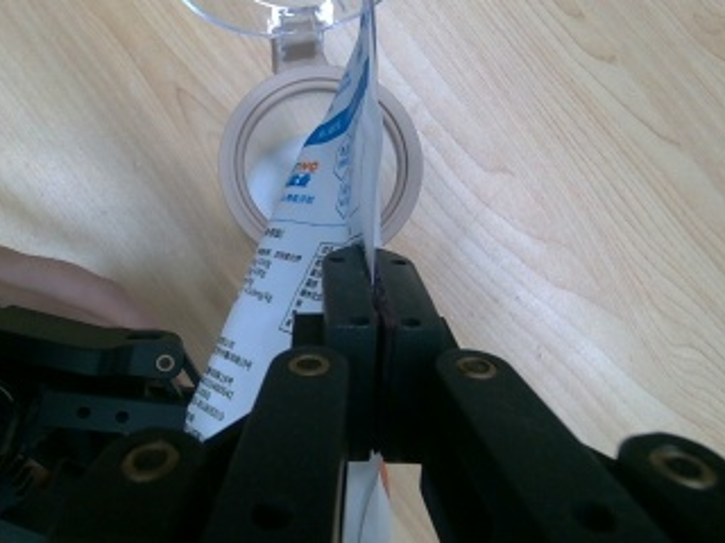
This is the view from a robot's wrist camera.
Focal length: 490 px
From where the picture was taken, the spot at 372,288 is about 0.097 m away.
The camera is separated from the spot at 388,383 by 0.084 m.
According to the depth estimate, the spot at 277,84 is 0.187 m from the camera.
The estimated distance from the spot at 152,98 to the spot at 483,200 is 0.199 m.
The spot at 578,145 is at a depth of 0.305 m.
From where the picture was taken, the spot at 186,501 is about 0.050 m away.
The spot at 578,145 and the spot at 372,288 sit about 0.256 m from each other.
